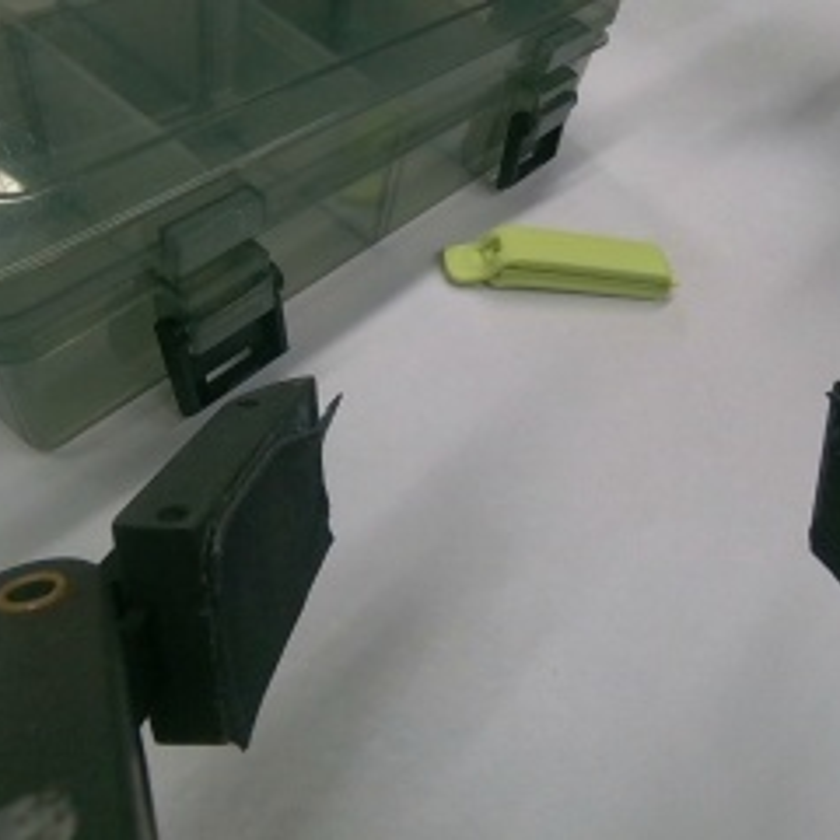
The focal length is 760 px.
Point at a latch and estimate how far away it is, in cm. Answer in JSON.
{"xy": [222, 323], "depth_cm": 14.5}
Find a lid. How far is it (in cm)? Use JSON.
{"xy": [5, 120], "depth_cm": 16.4}
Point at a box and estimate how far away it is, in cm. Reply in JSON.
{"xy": [166, 218], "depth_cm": 13.0}
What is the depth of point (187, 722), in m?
0.07
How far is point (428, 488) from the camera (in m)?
0.16
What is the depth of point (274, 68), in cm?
18.5
